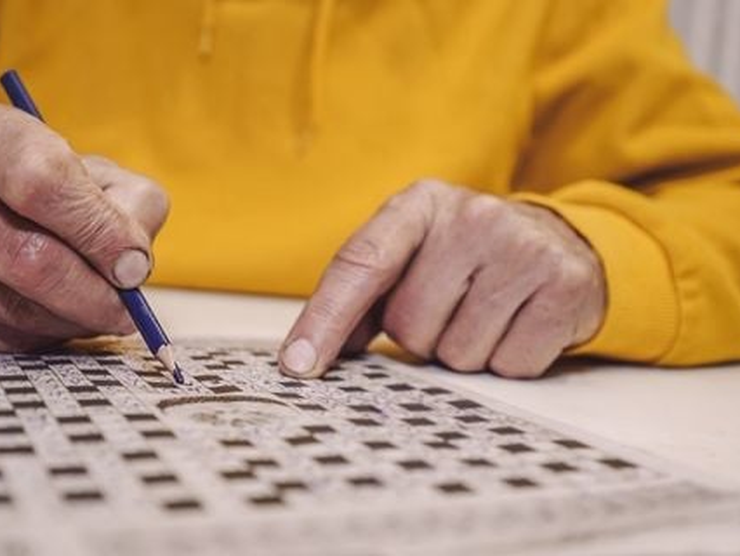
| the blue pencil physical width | 7 millimeters |
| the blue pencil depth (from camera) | 581 millimeters |
